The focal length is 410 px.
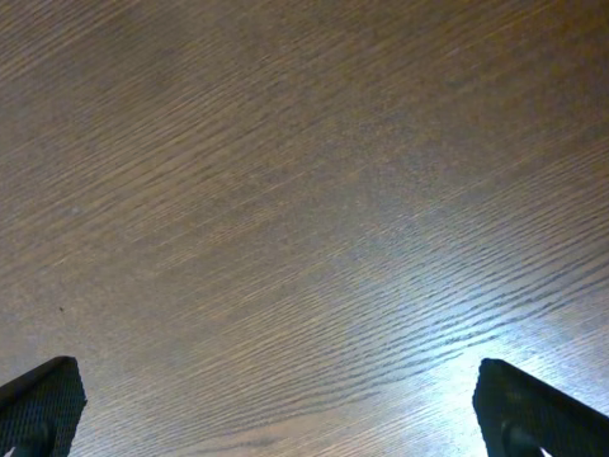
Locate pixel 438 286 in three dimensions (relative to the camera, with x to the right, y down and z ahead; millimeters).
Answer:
(80, 35, 254)

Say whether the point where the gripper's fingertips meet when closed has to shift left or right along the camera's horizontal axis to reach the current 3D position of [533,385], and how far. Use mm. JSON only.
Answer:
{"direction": "right", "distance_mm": 50}

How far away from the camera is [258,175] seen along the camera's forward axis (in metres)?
0.235

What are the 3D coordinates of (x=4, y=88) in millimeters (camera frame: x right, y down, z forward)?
(-168, -79, 217)

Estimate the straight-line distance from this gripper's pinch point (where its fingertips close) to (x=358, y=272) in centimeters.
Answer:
16.0

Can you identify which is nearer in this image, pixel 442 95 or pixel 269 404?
pixel 442 95

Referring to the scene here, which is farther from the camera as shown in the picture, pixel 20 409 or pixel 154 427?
pixel 154 427

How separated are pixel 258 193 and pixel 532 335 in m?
0.189

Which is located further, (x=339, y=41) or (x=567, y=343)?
(x=567, y=343)

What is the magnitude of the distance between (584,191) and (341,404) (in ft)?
0.630

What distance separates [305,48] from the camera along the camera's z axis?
0.223m

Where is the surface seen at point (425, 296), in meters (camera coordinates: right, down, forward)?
(0.073, 0.041, 0.255)

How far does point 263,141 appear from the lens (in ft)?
0.759

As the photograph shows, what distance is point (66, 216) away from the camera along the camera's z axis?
0.764ft

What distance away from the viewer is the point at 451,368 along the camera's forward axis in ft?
0.866

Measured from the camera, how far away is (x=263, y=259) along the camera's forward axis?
9.65 inches

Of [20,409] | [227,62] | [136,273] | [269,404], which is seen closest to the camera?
[20,409]

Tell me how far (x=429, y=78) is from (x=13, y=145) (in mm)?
238

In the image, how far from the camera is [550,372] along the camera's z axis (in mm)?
267

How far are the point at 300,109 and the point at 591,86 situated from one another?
0.160 metres

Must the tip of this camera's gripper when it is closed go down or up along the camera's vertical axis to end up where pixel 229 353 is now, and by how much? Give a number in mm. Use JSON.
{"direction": "down", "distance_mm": 44}

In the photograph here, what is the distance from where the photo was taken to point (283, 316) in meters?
0.253

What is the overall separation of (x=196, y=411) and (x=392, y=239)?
166 millimetres

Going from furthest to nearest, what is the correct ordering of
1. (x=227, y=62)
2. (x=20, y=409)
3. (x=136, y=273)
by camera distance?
(x=136, y=273) > (x=227, y=62) > (x=20, y=409)

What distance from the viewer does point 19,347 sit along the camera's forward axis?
0.810 feet

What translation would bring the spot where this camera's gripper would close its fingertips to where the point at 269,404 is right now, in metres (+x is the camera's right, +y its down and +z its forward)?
(-0.015, 0.078, 0.168)

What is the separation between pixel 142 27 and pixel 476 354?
10.78 inches
